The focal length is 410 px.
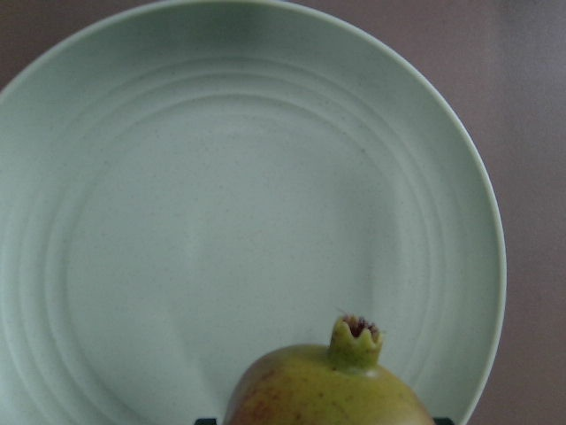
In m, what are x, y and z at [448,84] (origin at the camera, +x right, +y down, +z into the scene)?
(0.083, -0.064, 0.206)

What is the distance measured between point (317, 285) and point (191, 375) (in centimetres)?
6.9

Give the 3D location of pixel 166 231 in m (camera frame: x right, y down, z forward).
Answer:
(-0.052, 0.009, 0.180)

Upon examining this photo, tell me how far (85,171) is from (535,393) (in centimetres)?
24.9

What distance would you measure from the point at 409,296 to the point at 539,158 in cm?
10.3

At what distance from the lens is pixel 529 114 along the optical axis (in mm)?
214

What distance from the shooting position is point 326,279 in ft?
0.630

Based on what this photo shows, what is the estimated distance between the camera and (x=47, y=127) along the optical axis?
0.520 feet

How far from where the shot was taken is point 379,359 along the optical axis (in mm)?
194

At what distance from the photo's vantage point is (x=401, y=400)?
0.133m

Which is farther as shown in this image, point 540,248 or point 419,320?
point 540,248

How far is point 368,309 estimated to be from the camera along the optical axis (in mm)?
195

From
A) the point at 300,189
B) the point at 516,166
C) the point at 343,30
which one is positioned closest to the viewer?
the point at 343,30

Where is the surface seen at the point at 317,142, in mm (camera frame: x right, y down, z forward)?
(16, -32, 192)

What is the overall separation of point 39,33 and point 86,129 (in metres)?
0.049

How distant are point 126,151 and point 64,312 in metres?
0.072

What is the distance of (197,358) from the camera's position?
18.1 cm

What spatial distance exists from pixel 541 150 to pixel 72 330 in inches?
9.58

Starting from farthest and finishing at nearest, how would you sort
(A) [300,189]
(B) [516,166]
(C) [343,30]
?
1. (B) [516,166]
2. (A) [300,189]
3. (C) [343,30]

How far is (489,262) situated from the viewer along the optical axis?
0.186 m

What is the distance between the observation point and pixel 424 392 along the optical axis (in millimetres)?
188

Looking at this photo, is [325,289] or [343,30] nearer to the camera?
[343,30]
